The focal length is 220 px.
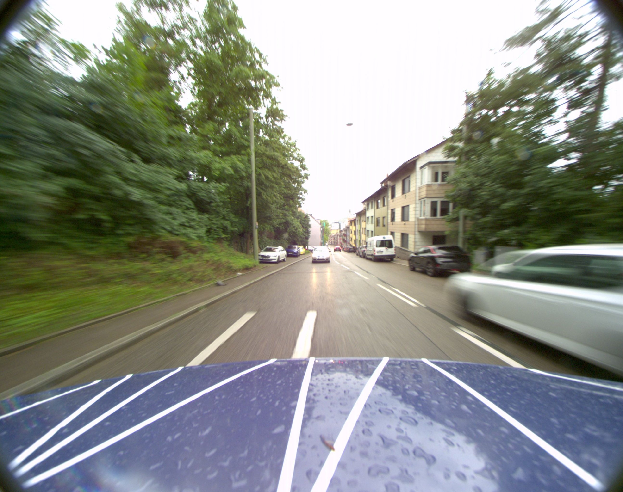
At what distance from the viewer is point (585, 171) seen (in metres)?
7.88

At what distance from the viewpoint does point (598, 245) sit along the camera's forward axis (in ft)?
21.6

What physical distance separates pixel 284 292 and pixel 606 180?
1221cm

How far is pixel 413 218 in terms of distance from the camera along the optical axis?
19492mm

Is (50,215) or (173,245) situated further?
(173,245)

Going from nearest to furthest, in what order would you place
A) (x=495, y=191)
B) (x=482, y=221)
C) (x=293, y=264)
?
(x=495, y=191) < (x=482, y=221) < (x=293, y=264)

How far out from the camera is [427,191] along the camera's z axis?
17.3 m

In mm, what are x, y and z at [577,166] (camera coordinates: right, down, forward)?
(10296, -3180, 8507)

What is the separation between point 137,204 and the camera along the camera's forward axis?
6694 mm

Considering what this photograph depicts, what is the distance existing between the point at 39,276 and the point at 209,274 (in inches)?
172

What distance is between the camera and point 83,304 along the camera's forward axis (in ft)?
15.9

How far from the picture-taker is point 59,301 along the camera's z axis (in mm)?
4933

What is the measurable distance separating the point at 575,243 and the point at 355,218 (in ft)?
190

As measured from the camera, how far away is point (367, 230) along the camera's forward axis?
1763 inches

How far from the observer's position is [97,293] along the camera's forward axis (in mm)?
5744

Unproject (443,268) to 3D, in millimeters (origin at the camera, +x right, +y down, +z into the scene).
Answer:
(5925, 894, 9924)

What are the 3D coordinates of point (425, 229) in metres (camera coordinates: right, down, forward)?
(9.14, -1.53, 17.80)

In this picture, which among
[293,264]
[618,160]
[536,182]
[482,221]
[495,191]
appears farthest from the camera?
[293,264]

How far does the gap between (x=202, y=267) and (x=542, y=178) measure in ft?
46.6

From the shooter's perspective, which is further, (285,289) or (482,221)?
(482,221)

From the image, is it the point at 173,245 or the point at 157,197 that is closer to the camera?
the point at 157,197

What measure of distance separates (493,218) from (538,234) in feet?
5.58

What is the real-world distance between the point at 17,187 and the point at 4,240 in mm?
1438
